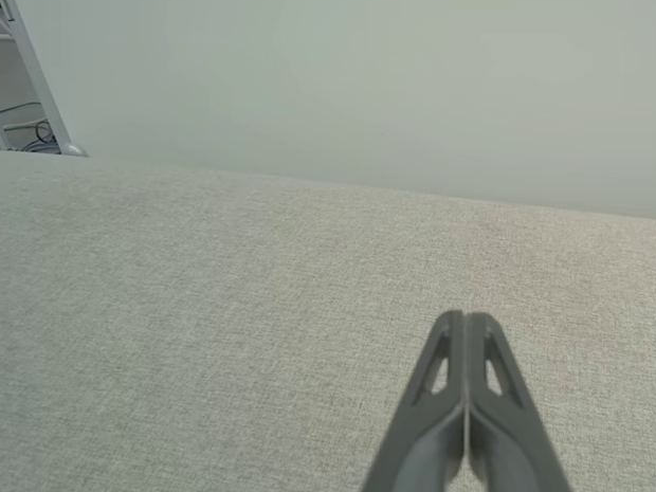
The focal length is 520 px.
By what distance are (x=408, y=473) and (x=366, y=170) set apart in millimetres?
675

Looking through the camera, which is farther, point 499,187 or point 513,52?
point 499,187

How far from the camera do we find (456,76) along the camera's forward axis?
0.605 meters

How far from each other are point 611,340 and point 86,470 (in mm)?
281

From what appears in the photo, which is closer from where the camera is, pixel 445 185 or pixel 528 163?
pixel 528 163

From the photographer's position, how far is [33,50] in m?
0.836

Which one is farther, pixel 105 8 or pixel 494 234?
pixel 105 8

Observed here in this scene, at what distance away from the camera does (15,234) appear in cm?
43.8

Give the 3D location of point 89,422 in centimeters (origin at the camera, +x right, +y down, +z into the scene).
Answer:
(-11.5, 8.8, 28.1)

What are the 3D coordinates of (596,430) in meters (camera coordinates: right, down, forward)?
(0.132, 0.092, 0.234)

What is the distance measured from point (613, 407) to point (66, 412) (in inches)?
10.99

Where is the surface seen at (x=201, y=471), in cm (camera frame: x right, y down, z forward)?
(-5.6, 10.3, 24.9)

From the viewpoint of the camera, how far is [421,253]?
1.225 ft

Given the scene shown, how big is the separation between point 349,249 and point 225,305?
0.094m

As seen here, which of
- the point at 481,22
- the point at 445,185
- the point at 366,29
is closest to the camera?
the point at 481,22

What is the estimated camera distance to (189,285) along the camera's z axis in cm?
36.3

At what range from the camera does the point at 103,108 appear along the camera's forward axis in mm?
849

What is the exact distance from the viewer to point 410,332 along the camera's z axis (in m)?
0.304

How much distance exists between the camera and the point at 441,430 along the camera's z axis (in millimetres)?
76

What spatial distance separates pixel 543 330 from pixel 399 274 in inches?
4.12

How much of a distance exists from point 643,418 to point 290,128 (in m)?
0.596

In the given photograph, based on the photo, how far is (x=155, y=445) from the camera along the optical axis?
0.868 ft

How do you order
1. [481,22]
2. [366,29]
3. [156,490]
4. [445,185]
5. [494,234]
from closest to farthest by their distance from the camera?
1. [156,490]
2. [494,234]
3. [481,22]
4. [366,29]
5. [445,185]
